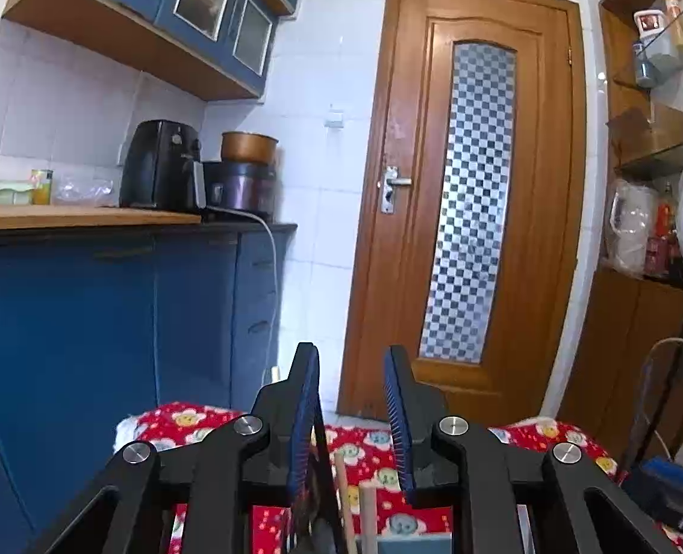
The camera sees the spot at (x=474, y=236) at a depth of 52 inches.
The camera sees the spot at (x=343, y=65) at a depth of 54 inches.
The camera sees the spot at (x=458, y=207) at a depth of 52 inches.
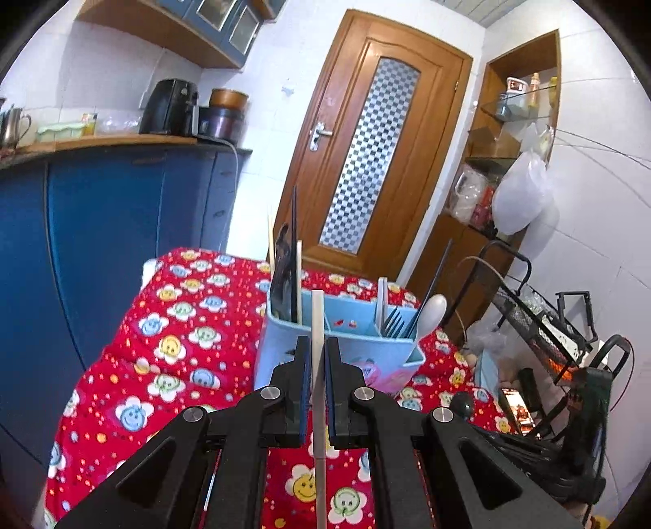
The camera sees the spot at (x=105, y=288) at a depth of 22 inches.
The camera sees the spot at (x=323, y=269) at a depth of 64 inches.
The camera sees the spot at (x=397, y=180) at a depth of 54 inches.
